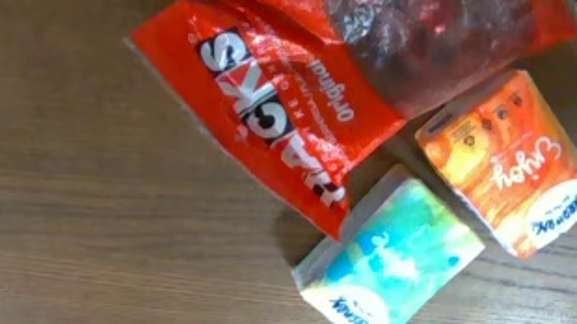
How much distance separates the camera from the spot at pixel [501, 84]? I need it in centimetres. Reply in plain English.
Around 25.8 cm.
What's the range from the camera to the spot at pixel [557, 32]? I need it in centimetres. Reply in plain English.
Approximately 25.5 cm.
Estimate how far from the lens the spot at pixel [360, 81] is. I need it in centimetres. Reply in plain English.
24.2 cm from the camera.
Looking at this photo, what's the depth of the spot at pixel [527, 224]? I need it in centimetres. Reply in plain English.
That's 26.0 cm.
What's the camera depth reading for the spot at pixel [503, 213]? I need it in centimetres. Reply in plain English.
I'd say 26.1 cm.
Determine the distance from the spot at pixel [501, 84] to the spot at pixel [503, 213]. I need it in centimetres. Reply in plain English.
Roughly 5.5 cm in a straight line.
